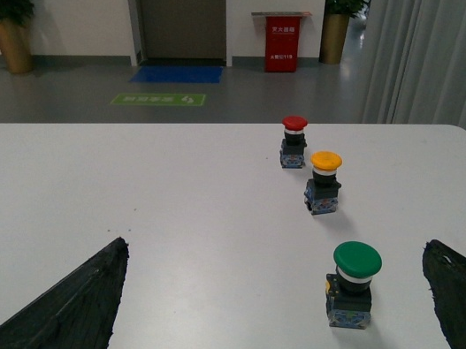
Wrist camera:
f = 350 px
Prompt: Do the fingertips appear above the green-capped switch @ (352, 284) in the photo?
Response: Yes.

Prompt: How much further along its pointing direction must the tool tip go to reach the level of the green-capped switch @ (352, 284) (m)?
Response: About 0.114 m.

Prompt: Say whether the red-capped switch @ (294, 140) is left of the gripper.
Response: No.

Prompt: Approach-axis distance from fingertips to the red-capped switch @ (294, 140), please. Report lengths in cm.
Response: About 40.0 cm.

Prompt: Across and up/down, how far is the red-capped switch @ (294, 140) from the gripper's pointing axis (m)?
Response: Right: 0.070 m, then down: 0.155 m.

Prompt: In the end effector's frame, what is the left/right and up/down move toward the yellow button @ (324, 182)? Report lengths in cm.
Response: Right: 9.0 cm, then down: 15.2 cm.

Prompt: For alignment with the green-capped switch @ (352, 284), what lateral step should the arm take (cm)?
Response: Right: 7.8 cm.

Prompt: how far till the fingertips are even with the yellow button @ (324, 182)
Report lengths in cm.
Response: About 28.0 cm.

